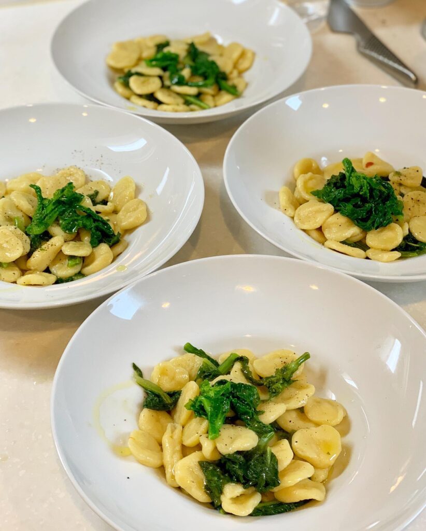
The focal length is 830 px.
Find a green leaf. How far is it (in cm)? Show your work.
Pixel: (69, 217)
Endpoints: (37, 205), (119, 235)
Apparent size = √((119 − 37)² + (235 − 205)²) = 87 px
Actual size ≈ 7.0 cm
Depth = focal length × actual size / apparent size = 830 × 7.0 / 87 = 66.8 cm
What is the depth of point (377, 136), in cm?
76.4
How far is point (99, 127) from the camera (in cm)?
74.2
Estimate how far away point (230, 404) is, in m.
0.546
